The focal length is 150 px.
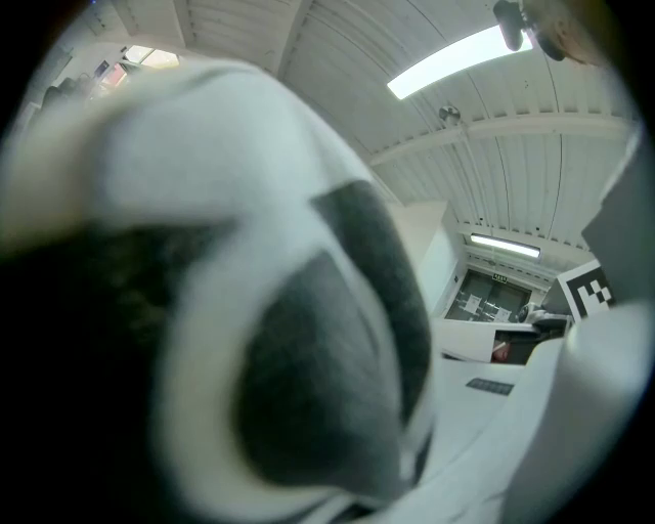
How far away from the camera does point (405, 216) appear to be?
8.981ft

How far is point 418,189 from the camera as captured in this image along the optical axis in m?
2.380

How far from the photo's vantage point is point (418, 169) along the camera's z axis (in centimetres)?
197.0

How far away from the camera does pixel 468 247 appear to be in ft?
9.221

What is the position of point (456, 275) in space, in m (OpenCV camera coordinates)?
(3.135, 0.365, 3.048)

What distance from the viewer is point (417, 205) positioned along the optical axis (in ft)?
8.573

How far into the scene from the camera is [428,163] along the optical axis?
5.711 feet

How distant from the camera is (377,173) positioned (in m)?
2.384

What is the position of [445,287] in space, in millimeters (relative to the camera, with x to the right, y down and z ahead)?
(2578, 572, 2826)

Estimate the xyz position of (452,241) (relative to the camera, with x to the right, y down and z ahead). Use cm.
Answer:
(245.1, -38.1, 248.9)

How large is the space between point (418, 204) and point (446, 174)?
0.923 meters

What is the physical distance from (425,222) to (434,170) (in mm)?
874

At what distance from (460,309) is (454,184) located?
126.23 inches

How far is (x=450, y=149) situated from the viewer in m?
1.318

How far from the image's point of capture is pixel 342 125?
191.5 centimetres

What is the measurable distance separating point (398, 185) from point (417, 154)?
0.893 m

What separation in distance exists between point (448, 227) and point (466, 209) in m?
0.443
